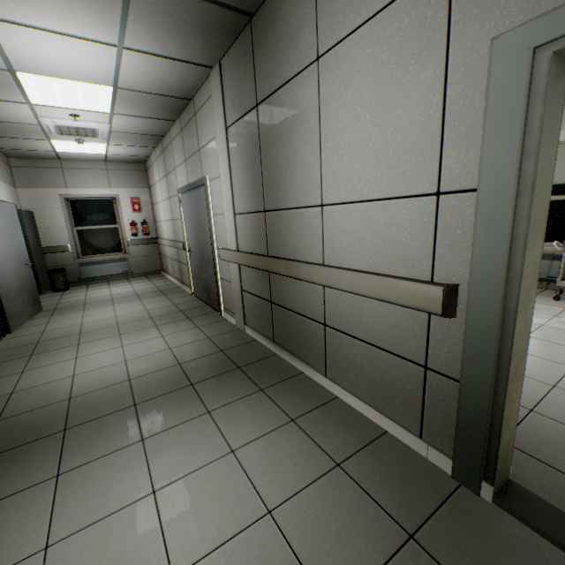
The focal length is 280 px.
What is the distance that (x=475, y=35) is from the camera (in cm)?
122

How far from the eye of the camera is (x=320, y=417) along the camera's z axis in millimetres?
2203

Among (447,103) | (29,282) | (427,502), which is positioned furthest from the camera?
(29,282)

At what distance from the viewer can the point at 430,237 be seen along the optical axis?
1.54 metres

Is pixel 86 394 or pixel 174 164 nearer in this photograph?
pixel 86 394

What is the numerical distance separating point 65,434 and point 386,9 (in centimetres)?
353

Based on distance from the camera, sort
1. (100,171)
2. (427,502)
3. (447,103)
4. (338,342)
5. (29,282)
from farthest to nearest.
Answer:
(100,171), (29,282), (338,342), (427,502), (447,103)

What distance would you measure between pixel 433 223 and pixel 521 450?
1.58 metres

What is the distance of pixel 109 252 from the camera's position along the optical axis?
326 inches

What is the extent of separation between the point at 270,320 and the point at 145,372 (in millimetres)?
1459

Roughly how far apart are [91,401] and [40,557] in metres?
1.37

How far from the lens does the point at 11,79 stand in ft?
10.9

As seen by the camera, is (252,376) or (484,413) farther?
(252,376)

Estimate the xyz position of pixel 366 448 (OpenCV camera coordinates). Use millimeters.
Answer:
(562, 1109, 1883)

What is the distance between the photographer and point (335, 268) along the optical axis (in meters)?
2.13

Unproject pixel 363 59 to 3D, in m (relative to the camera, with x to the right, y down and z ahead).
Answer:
(0.49, -1.34, 1.70)

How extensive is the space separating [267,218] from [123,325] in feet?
10.4

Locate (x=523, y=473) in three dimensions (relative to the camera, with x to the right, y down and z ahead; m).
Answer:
(1.40, 1.11, 1.64)

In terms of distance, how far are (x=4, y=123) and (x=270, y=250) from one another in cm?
518

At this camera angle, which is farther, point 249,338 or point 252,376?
point 249,338

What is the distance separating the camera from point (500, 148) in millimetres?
1190

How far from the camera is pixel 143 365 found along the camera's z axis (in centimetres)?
318

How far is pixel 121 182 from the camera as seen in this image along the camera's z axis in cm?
806
